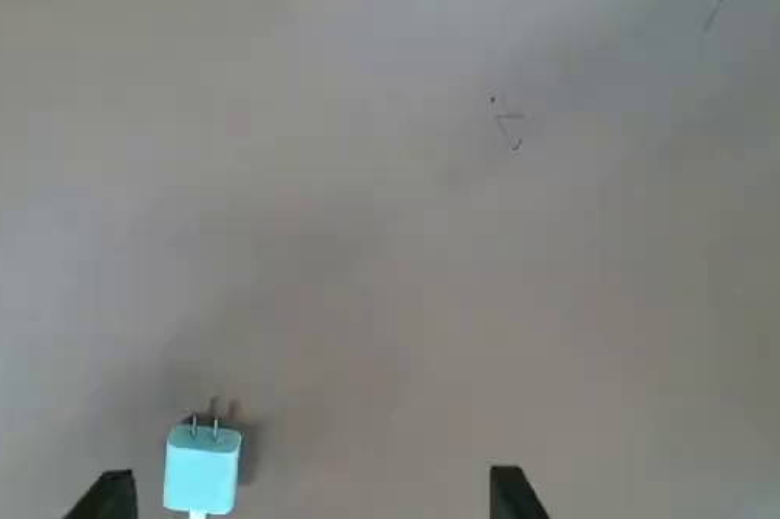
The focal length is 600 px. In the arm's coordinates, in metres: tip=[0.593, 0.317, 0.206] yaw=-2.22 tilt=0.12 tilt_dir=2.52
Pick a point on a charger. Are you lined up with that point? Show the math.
Charger: pixel (203, 453)
Spot straight below the gripper: (336, 274)
Offset right in the image ~ -0.078 m
Offset up in the image ~ -0.101 m
Image right, in the arm's axes = (cos(yaw), sin(yaw)) = (cos(-2.22), sin(-2.22)) = (-0.605, -0.797)
Image up, in the arm's axes = (-sin(yaw), cos(yaw)) = (0.797, -0.605)
Move = offset right * image right + offset up * image up = -0.078 * (-0.605, -0.797) + (-0.101) * (0.797, -0.605) = (-0.033, 0.123) m
Goal = tip + move = (0.593, 0.317) + (-0.033, 0.123) = (0.560, 0.440) m
Length of the move = sqrt((-0.033)**2 + 0.123**2) = 0.127 m
Lined up (within 0.02 m)? 0.127 >= 0.02, so no
